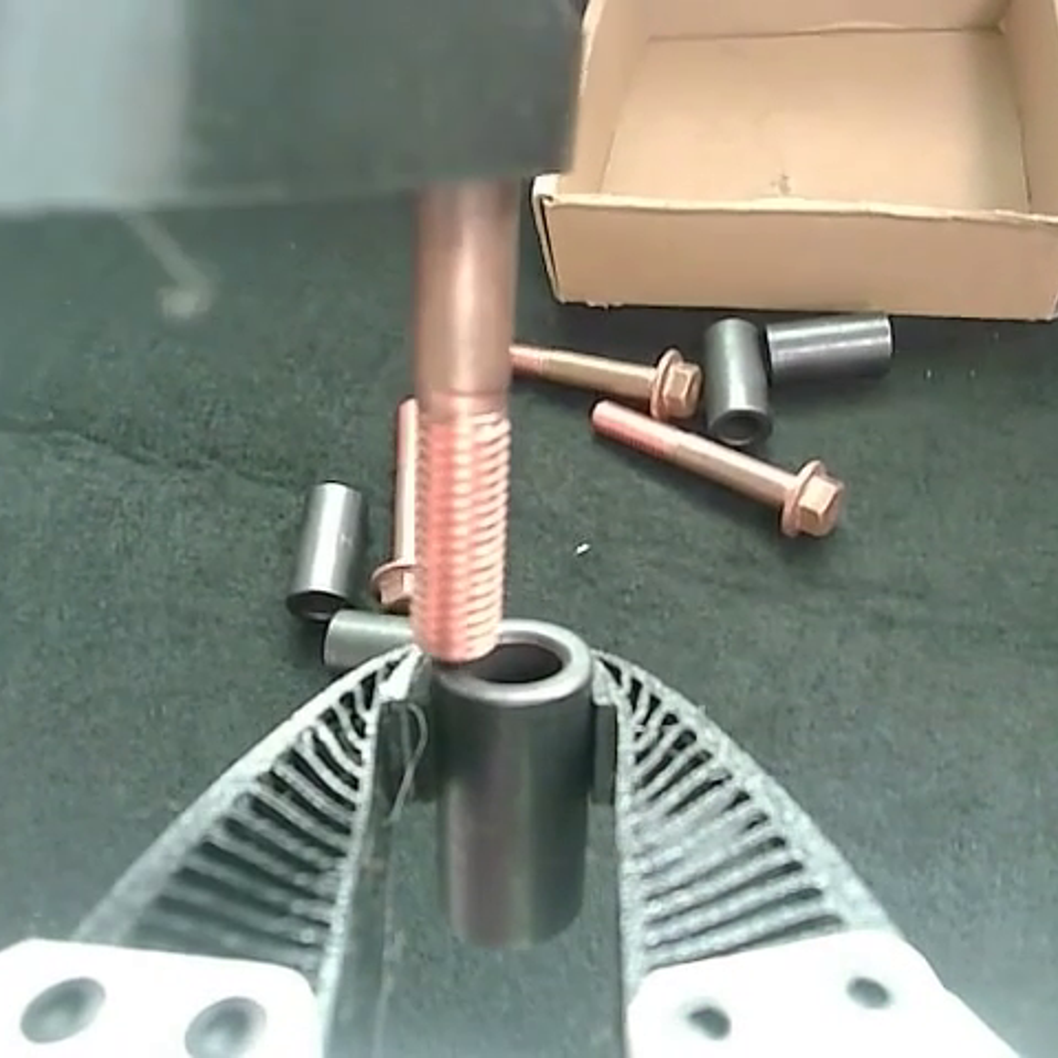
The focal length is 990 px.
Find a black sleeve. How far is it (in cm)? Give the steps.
Pixel: (512, 796)
Edge pixels: (501, 946), (515, 621)
Span in pixels = sqrt((515 - 501)**2 + (946 - 621)**2) = 325 px
Actual span ~ 4.3 cm
Depth = focal length * actual span / span in pixels = 990 * 4.3 / 325 = 13.1 cm
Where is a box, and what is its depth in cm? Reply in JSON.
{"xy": [825, 221], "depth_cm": 27.6}
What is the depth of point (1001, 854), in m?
0.21
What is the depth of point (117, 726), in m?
0.26
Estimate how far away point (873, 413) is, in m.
0.28
